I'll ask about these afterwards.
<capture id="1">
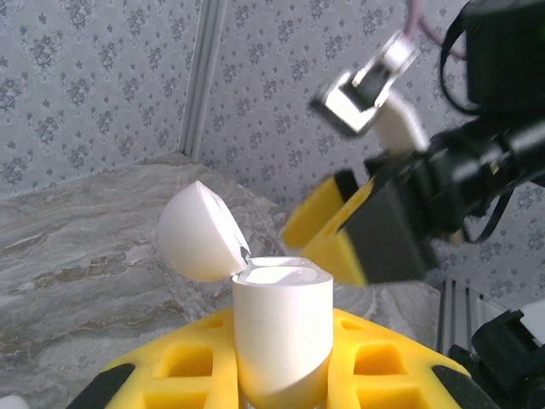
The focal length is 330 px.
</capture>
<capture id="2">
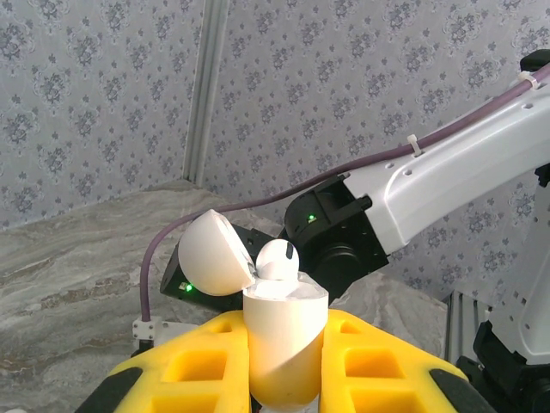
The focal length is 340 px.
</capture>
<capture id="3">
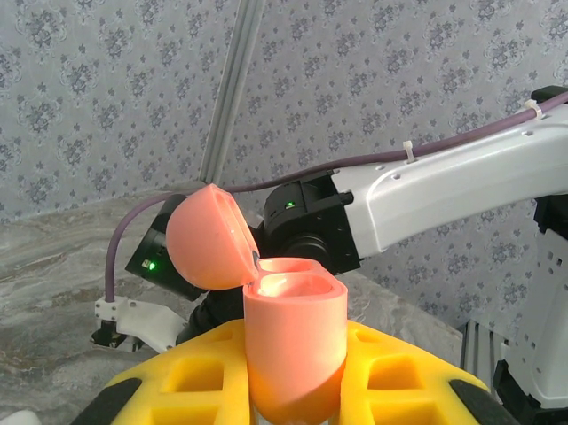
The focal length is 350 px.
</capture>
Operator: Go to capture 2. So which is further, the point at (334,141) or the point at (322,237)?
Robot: the point at (334,141)
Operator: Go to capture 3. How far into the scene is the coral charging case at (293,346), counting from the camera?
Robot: approximately 2.4 inches
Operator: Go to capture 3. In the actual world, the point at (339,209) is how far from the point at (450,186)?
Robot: approximately 3.1 inches
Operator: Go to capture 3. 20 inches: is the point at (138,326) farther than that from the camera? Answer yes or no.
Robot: no
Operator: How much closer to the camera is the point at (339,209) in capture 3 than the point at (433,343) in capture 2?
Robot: 13.3 inches
